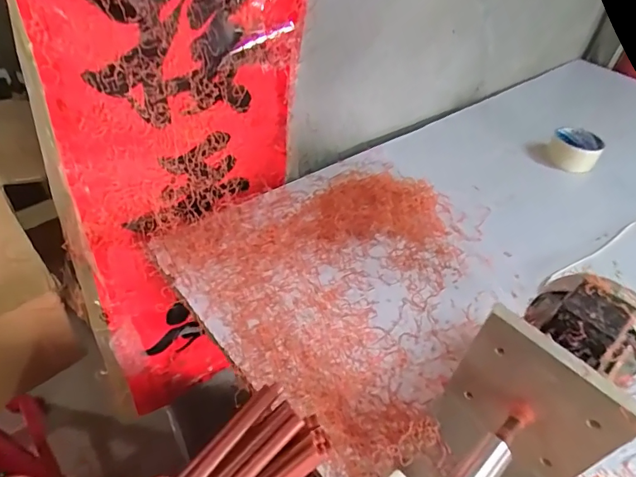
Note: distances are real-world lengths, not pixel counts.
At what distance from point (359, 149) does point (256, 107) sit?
0.262 m

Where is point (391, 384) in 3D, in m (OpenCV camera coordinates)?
(0.073, 0.145, 0.423)

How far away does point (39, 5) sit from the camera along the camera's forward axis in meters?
0.363

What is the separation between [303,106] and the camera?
68.0 centimetres

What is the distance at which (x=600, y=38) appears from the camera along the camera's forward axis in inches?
44.92

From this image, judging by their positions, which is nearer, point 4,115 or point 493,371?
point 493,371

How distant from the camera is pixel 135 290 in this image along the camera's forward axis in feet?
1.991

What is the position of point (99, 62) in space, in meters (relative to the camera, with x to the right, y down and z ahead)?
(-0.199, -0.160, 0.388)

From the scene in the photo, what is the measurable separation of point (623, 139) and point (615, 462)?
2.209 feet

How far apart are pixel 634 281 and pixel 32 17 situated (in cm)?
71.5

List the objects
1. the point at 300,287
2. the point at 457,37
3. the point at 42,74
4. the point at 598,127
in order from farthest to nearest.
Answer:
the point at 598,127
the point at 457,37
the point at 300,287
the point at 42,74

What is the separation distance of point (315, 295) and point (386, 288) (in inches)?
3.41

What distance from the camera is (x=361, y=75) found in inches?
26.92

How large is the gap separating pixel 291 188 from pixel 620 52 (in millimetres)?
972

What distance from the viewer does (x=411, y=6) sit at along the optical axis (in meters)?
0.640

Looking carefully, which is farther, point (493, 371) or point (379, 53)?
point (379, 53)

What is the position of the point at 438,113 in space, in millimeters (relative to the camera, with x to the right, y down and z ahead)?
(242, -251, 859)

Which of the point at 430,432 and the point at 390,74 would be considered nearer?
the point at 430,432

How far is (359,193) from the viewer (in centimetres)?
61.7

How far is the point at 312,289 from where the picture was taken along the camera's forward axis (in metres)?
0.501

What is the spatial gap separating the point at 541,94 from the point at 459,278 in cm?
61.3

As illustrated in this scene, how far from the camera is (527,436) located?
0.354 metres

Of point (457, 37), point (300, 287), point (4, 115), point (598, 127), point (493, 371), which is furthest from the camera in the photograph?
point (598, 127)
